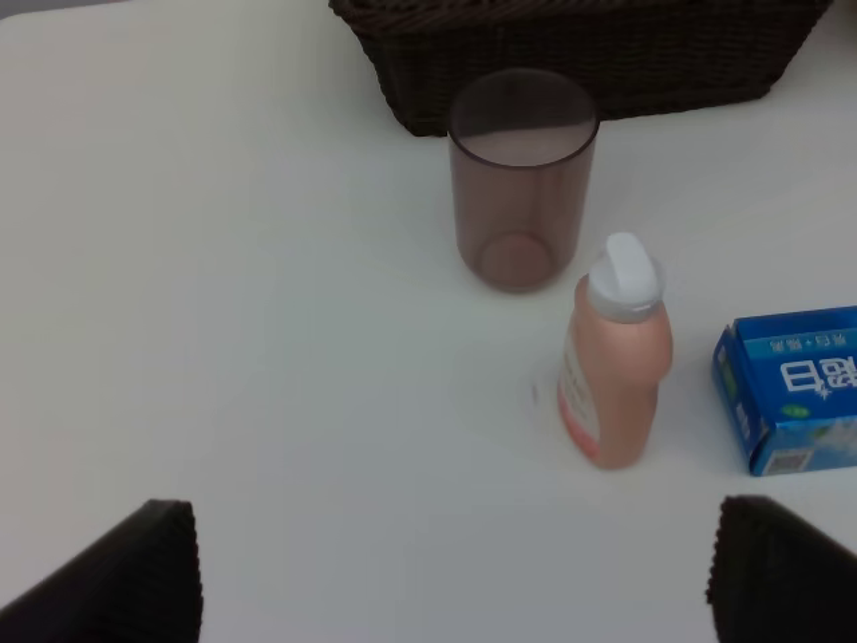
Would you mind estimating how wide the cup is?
Probably around 67 mm.

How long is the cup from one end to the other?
Around 116 mm, longest side.

